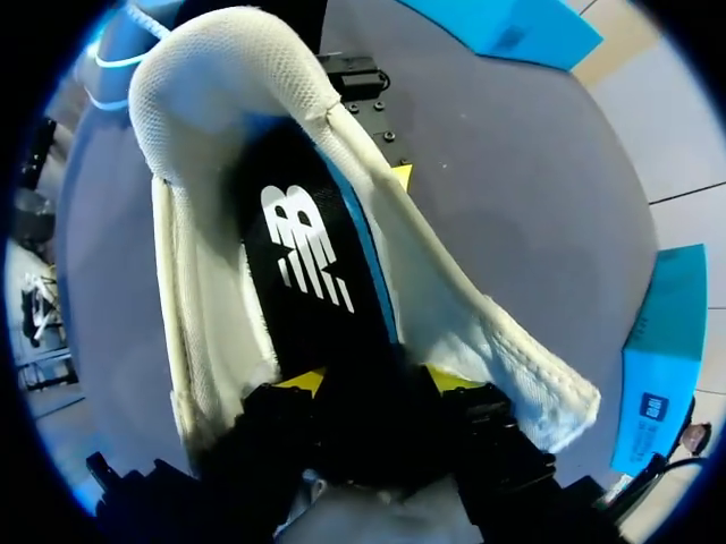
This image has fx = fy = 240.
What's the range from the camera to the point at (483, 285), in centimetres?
about 14.8 cm
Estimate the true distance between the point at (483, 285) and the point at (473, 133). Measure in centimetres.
about 12.2 cm
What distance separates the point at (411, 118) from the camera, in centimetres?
about 14.8 cm
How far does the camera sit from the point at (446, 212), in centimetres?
about 14.7 cm
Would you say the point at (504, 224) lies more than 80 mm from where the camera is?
yep
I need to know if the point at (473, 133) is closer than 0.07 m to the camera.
nope
